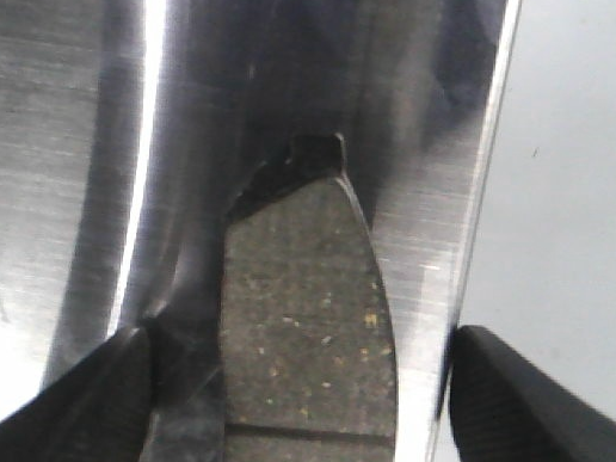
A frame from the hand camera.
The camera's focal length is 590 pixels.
Which object has the greater depth, pixel column 36, row 454 or pixel column 394, row 239?
Pixel column 394, row 239.
Pixel column 369, row 252 closer than 2 inches to the lens?
Nope.
Give me the range from the camera to pixel column 484, row 392. In inches, please.
4 inches.
Let me know the depth of pixel column 447, row 24. In inches, please.
4 inches.
Work out how far pixel column 589, row 418 is from the camera's viewpoint. In inches, please.
3 inches.
How far back from the lens is pixel column 510, row 422 (inches)?
4 inches.
